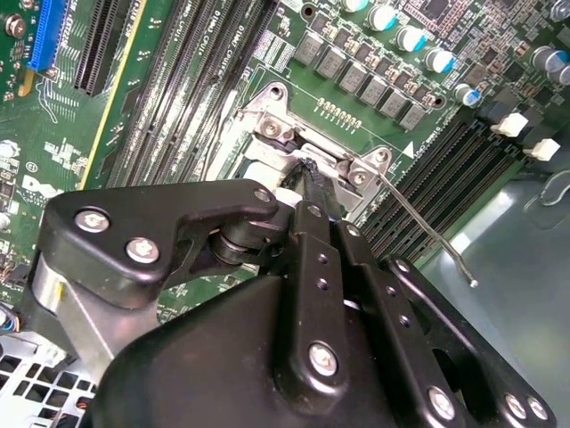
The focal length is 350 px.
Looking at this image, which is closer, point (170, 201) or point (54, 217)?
point (54, 217)

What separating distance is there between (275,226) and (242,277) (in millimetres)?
103

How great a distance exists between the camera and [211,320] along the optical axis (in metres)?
0.066

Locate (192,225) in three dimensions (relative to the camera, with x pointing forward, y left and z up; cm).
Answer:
(8.8, 2.3, -0.3)

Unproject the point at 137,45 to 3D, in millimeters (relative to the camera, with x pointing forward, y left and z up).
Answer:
(115, 48, 54)

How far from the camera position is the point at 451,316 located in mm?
102

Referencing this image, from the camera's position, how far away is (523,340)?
138mm

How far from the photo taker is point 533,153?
14.6cm

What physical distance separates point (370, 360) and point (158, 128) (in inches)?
4.97

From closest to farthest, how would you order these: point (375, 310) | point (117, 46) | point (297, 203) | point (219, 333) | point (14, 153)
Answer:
point (219, 333)
point (375, 310)
point (297, 203)
point (117, 46)
point (14, 153)

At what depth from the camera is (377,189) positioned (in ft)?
0.562

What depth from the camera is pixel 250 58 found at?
141 mm

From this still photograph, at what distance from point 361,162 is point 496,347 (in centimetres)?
9.6

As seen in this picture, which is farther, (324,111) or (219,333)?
(324,111)

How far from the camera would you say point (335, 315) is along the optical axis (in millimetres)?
74

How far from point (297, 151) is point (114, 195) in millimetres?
92

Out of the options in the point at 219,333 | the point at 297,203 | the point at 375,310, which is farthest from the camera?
the point at 297,203

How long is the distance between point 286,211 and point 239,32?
74 millimetres

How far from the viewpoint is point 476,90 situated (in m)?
0.144

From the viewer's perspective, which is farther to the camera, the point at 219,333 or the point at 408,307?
the point at 408,307

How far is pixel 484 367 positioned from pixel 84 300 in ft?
0.304

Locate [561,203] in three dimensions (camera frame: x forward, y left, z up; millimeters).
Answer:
(150, -119, 3)

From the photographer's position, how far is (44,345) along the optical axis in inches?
10.07
